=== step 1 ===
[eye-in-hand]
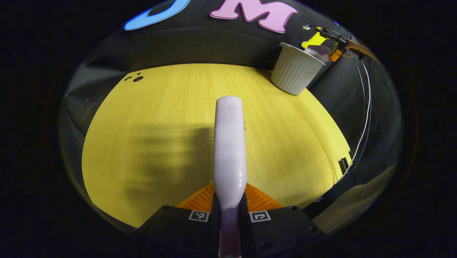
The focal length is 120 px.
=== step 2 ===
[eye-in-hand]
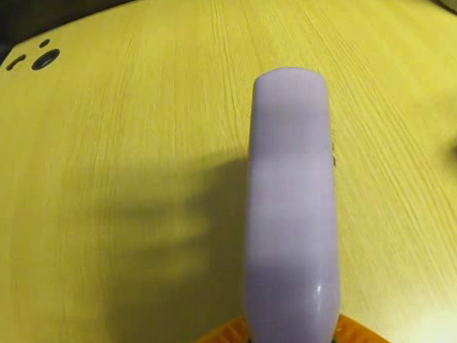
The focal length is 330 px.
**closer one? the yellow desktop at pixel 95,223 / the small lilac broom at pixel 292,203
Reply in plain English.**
Between the yellow desktop at pixel 95,223 and the small lilac broom at pixel 292,203, the one closer to the camera is the small lilac broom.

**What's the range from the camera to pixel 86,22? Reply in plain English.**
The camera depth at pixel 86,22 is 18.5 inches.

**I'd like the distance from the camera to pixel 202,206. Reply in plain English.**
The camera is separated from pixel 202,206 by 9.7 inches.

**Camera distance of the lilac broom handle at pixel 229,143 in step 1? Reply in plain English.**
The estimated depth of the lilac broom handle at pixel 229,143 in step 1 from the camera is 4.9 inches.

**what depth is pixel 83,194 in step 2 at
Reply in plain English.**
From where the picture was taken, pixel 83,194 in step 2 is about 10.9 inches away.

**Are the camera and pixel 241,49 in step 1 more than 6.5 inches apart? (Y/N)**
Y

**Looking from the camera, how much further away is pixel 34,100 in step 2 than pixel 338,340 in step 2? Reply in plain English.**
The distance from the camera to pixel 34,100 in step 2 minus the distance to pixel 338,340 in step 2 comes out to 10.6 inches.

